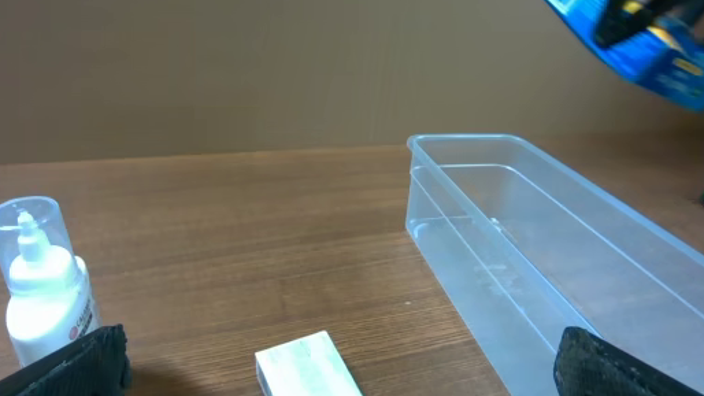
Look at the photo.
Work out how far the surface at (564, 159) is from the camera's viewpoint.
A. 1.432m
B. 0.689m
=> B
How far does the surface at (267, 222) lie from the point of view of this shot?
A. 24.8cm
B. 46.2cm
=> B
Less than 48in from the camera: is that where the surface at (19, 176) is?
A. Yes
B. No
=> A
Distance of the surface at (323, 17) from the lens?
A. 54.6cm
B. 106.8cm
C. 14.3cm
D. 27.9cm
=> A
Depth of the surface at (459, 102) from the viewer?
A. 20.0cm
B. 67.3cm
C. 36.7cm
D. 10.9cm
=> B
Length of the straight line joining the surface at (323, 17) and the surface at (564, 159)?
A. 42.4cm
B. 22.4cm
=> A
